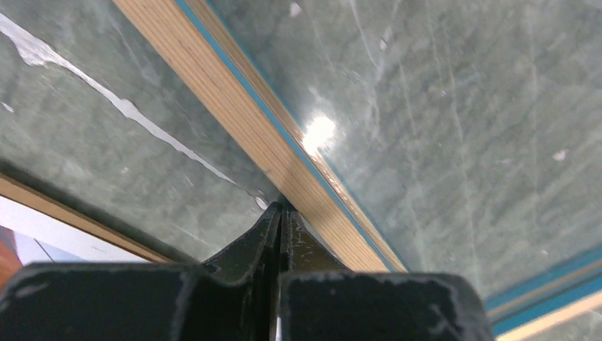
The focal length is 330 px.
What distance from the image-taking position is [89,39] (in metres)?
0.109

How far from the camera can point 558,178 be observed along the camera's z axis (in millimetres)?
166

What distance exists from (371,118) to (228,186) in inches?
2.71

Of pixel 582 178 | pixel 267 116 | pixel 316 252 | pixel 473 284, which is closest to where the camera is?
pixel 316 252

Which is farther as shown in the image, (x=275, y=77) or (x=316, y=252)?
(x=275, y=77)

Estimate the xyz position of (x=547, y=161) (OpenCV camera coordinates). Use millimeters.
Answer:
(122, -4, 160)

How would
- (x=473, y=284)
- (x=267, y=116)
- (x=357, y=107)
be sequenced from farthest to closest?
(x=473, y=284)
(x=357, y=107)
(x=267, y=116)

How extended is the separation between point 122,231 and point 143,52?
0.084 m

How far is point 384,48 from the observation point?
12.3cm

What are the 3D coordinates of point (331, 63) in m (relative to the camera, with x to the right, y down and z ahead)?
(0.012, -0.041, 0.123)

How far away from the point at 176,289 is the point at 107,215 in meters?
0.135

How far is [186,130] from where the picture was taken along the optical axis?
0.129m

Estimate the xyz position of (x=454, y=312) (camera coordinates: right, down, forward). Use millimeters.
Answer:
(15, 14, 31)

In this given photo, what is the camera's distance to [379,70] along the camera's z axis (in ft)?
0.417

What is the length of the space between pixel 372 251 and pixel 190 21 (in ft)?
0.375

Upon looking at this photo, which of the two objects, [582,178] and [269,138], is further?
[582,178]

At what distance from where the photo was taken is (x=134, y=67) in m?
0.115

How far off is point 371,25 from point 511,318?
20.1 centimetres

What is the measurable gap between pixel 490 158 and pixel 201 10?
0.140 m

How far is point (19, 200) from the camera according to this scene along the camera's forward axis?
0.128m

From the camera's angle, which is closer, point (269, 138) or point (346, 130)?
point (269, 138)

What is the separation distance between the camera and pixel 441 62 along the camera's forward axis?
12.8 centimetres

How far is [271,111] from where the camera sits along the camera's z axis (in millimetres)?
120
